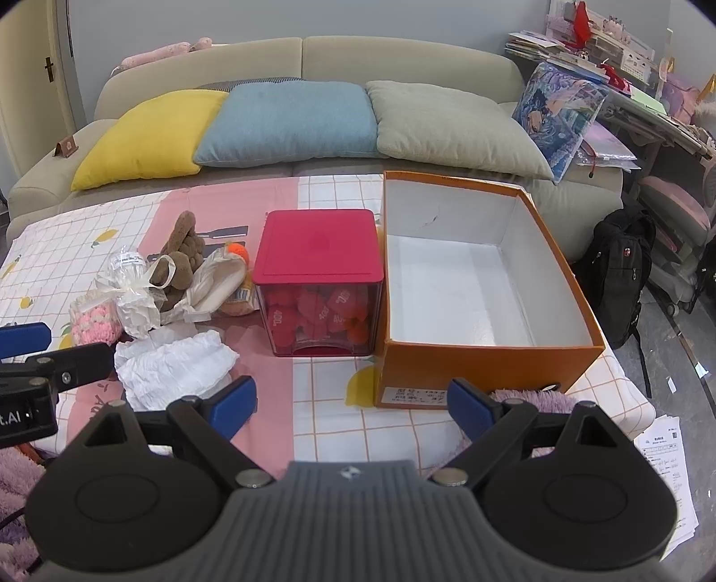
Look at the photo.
Which has the larger distance to the camera, the spot at (450, 260) or the spot at (620, 278)?
1: the spot at (620, 278) 2: the spot at (450, 260)
1: the spot at (620, 278)
Is the separation between the spot at (510, 162) and the camera under 0.39 m?
1: Yes 2: No
2: No
What's the camera depth reading for the spot at (274, 21)?
1: 1.065 m 2: 0.601 m 3: 1.887 m
1: 1.065 m
The spot at (439, 23) is how far from the spot at (335, 85)?
1: 0.850 m 2: 0.271 m 3: 0.480 m
1: 0.850 m
distance from camera to the spot at (335, 85)?
1: 0.808 m 2: 0.430 m
1: 0.808 m
I want to know how far the spot at (439, 23) is from the camera.
1: 1.103 m 2: 0.538 m
1: 1.103 m
